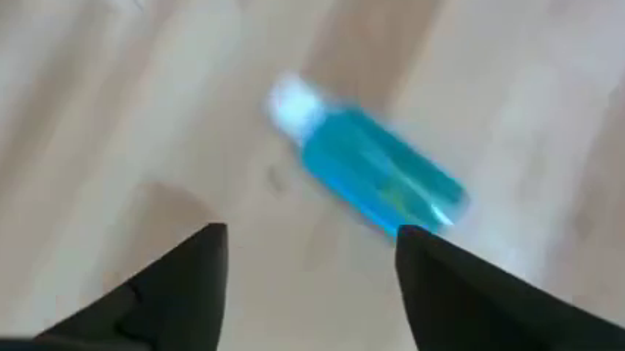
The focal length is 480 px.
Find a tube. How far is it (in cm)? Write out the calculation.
Pixel: (371, 171)
Edge pixels: (271, 93), (447, 227)
Apparent size = sqrt((447 - 271)^2 + (227 - 93)^2) = 221 px
Physical size: about 9.9 cm
Depth = focal length * physical size / apparent size = 480 * 9.9 / 221 = 21.5 cm
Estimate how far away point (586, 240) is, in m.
0.205
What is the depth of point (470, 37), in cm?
22.3
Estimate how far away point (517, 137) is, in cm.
21.4
